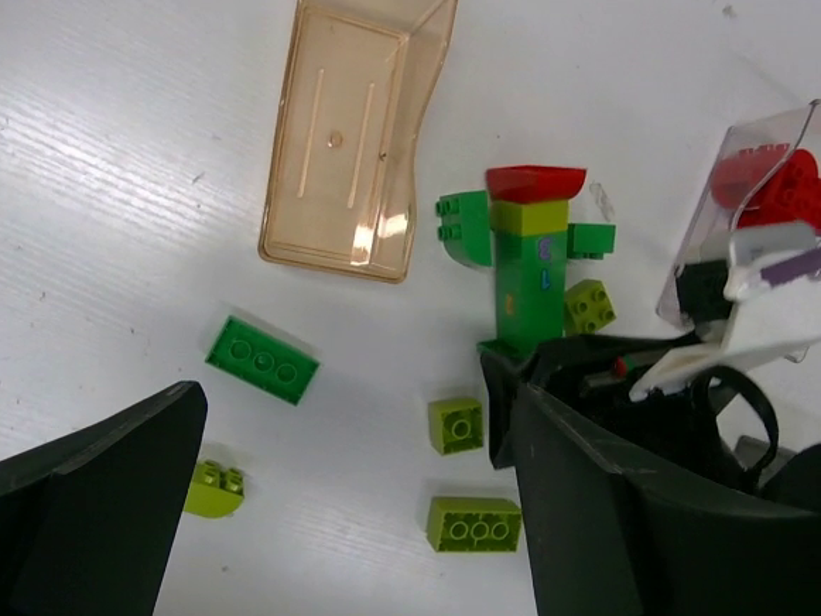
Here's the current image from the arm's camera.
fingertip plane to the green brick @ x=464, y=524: 63 mm
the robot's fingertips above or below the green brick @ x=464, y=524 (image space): above
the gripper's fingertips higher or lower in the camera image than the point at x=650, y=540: higher
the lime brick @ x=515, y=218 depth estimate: 339 mm
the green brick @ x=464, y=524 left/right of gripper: right
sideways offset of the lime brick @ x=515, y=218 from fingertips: 94 mm right
